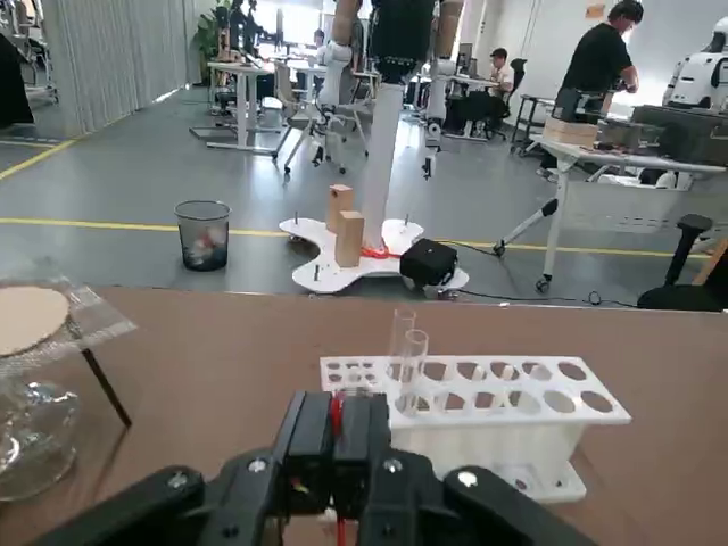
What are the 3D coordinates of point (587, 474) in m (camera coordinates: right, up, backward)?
(0.193, -0.173, -0.383)

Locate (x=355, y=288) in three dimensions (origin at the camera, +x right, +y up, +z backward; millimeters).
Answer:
(-59, -52, -2136)

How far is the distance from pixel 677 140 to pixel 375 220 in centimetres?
156.8

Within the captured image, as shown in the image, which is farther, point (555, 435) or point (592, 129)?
point (592, 129)

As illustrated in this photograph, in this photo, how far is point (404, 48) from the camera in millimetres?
1785

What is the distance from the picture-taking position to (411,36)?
1768mm

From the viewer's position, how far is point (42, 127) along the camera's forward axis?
159.42 inches

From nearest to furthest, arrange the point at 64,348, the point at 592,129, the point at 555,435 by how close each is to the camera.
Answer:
the point at 64,348 → the point at 555,435 → the point at 592,129

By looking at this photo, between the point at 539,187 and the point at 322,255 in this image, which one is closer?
the point at 322,255

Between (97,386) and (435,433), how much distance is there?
31.1 cm

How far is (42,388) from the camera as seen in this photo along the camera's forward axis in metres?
0.320

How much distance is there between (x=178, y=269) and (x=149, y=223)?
60.9cm

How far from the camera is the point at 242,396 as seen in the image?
1.355ft

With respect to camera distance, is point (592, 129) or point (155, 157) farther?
point (155, 157)

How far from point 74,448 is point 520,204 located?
3.837 m

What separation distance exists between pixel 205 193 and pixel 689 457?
310.0 centimetres

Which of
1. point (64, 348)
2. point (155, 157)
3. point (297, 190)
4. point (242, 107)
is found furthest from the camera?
point (242, 107)

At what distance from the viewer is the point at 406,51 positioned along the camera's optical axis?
179.4cm

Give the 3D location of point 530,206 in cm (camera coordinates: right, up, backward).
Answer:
(140.0, 61.2, -377.1)

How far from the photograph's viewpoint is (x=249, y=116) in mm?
5007

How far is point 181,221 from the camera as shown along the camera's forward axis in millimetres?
2033

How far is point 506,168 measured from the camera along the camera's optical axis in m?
4.949

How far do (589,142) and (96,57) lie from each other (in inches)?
172.13
